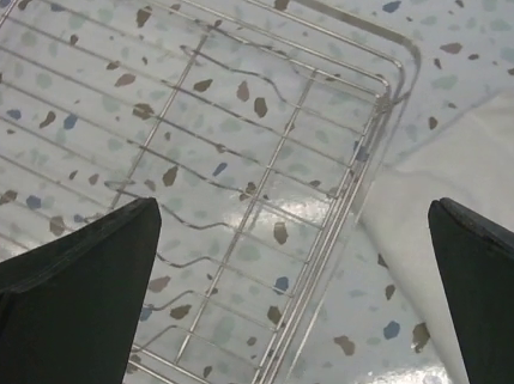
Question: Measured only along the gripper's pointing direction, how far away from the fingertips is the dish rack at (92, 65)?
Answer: Around 11.1 inches to go.

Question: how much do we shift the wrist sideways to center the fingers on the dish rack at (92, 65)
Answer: Roughly 7.8 inches to the left.

